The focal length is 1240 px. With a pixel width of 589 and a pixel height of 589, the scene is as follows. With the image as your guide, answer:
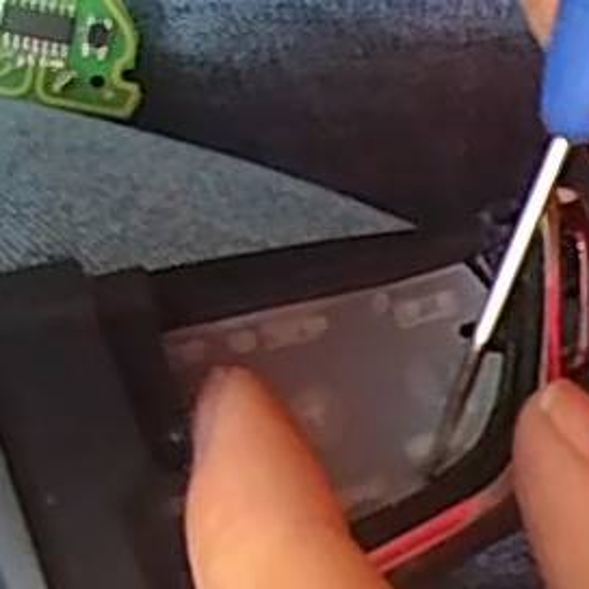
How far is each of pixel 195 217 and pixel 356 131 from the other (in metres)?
0.06

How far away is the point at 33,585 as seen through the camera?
0.325 ft

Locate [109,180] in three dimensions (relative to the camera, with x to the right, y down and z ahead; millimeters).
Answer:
(-22, -13, 144)

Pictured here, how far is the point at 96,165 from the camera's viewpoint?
0.15m

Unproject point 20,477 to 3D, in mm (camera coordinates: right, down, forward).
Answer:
(-22, 15, 101)

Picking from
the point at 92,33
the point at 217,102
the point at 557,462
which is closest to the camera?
the point at 557,462

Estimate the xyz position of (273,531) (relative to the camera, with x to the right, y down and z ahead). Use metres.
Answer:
(-0.002, 0.018, 0.096)

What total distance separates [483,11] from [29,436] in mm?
119

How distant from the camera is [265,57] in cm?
18.2

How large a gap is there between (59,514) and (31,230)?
1.58 inches

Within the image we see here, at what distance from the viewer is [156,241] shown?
13.8cm

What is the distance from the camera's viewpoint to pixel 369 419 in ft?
0.42

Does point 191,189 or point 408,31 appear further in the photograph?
point 408,31

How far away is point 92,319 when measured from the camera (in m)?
0.11

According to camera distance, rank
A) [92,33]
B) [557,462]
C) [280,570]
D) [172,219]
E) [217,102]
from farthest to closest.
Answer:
[217,102] > [92,33] > [172,219] > [557,462] > [280,570]

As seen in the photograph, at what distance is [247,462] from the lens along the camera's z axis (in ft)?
0.33

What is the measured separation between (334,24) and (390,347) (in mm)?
70

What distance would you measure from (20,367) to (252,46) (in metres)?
0.09

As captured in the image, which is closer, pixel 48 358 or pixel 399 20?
pixel 48 358

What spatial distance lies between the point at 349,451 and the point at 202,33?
0.252 ft

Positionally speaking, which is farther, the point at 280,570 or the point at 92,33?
the point at 92,33

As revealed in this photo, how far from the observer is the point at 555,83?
0.11 meters

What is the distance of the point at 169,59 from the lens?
0.18 meters
